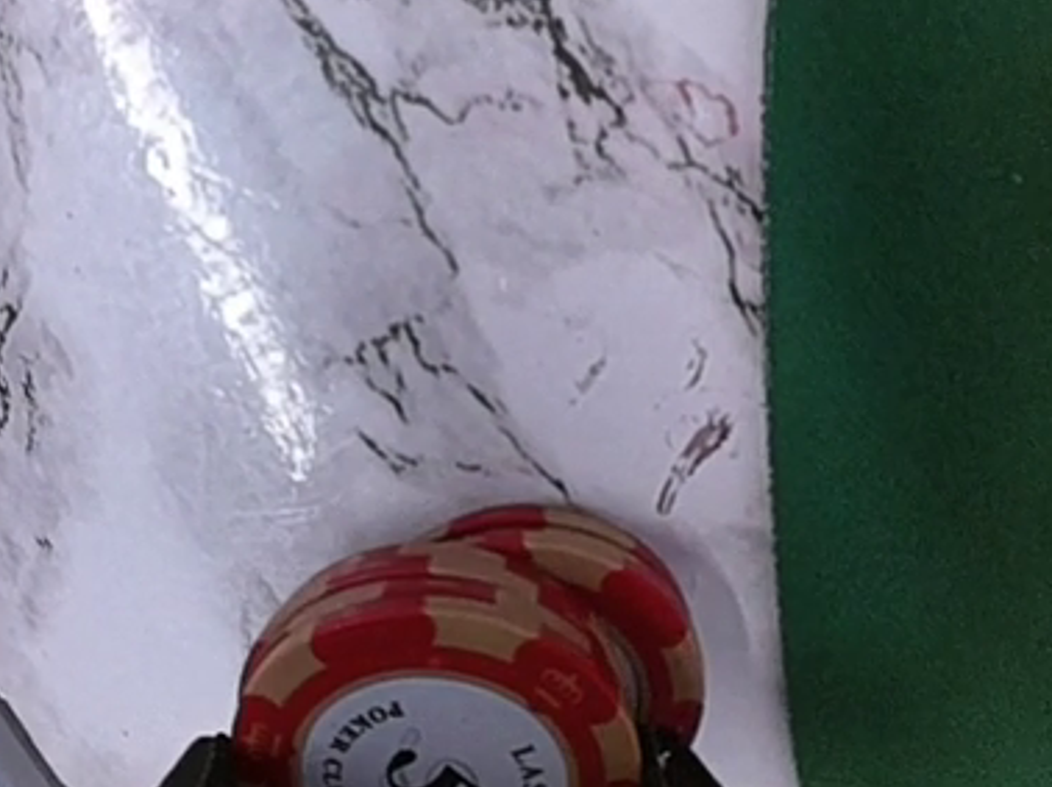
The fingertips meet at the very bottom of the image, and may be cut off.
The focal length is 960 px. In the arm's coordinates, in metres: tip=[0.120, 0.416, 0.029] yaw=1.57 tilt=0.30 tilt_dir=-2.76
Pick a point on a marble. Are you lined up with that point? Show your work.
Marble: pixel (235, 120)
Spot straight below the gripper: (436, 781)
Offset right in the picture ≈ -0.022 m
Offset up in the picture ≈ 0.069 m
Picture right, in the arm's axes = (cos(yaw), sin(yaw)) = (cos(1.57), sin(1.57)) = (0.001, 1.000)
Picture up, in the arm's axes = (-sin(yaw), cos(yaw)) = (-1.000, 0.001)
Move = offset right × picture right + offset up × picture up = -0.022 × (0.001, 1.000) + 0.069 × (-1.000, 0.001) = (-0.069, -0.022) m
New position = tip + move = (0.120, 0.416) + (-0.069, -0.022) = (0.051, 0.394) m
Distance to move = √((-0.069)² + (-0.022)²) = 0.072 m
Lined up (within 0.02 m)? 0.072 ≥ 0.02, so no
